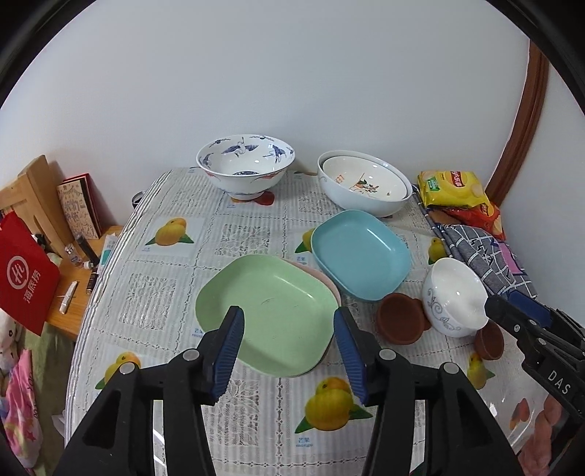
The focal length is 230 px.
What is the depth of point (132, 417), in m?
0.041
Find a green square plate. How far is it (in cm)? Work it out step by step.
Position in the image: (289, 308)
Edges: (210, 279), (326, 348)
Apparent size = √((326 − 210)² + (348 − 279)²) = 135 px
True size ≈ 15.2 cm
Depth = focal length × true size / apparent size = 230 × 15.2 / 135 = 25.9 cm
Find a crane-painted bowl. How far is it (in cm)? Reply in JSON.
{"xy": [242, 164], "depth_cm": 44.6}
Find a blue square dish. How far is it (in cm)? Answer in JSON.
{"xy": [356, 250], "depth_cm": 33.8}
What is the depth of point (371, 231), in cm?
35.5
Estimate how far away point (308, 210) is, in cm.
40.3
